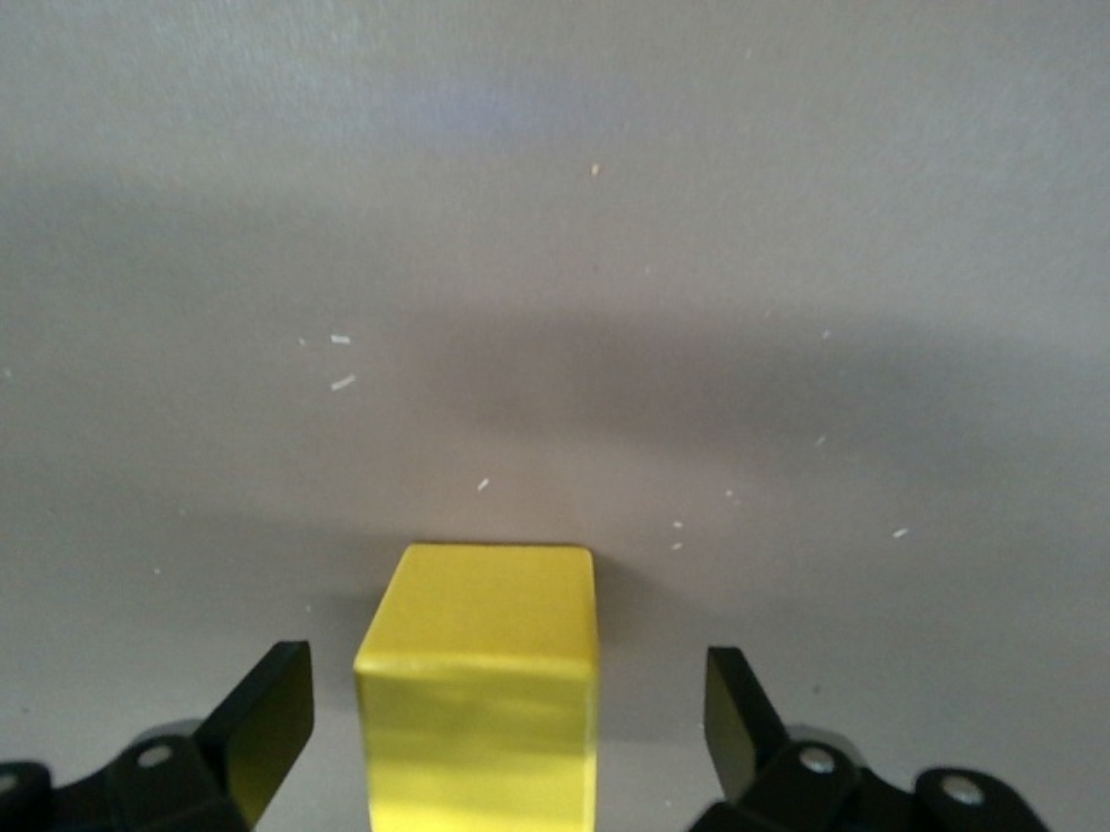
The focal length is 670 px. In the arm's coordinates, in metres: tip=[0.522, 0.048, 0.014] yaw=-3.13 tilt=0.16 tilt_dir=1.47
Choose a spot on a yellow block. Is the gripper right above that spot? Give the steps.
Yellow block: pixel (483, 682)
Where the gripper would land: (515, 662)
Offset right in the image ≈ -0.004 m
Offset up in the image ≈ 0.012 m (as if seen from straight overhead; perspective puts the point's pixel below the landing spot)
Image right, in the arm's axes = (cos(yaw), sin(yaw)) = (cos(-3.13), sin(-3.13)) = (-1.000, -0.012)
Image up, in the arm's axes = (-sin(yaw), cos(yaw)) = (0.012, -1.000)
Move = offset right · image right + offset up · image up = -0.004 · (-1.000, -0.012) + 0.012 · (0.012, -1.000) = (0.004, -0.012) m
Goal = tip + move = (0.522, 0.048) + (0.004, -0.012) = (0.526, 0.036) m
Distance to move = √(0.004² + (-0.012)²) = 0.013 m
Lined up (within 0.02 m)? 0.013 < 0.02, so yes
